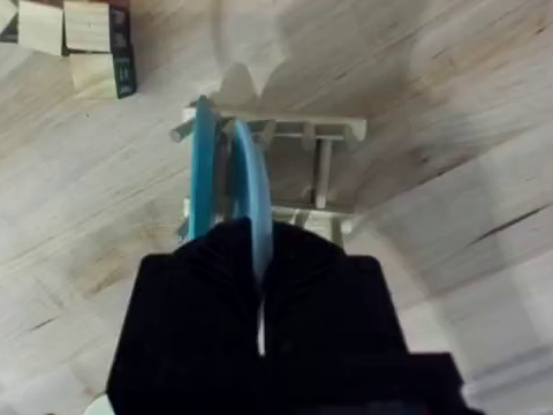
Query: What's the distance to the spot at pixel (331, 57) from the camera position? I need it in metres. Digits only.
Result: 0.284
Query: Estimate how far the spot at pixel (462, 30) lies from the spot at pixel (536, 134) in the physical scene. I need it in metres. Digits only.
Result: 0.087
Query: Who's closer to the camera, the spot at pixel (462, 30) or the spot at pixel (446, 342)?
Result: spot at pixel (462, 30)
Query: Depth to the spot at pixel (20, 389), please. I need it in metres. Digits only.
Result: 0.418
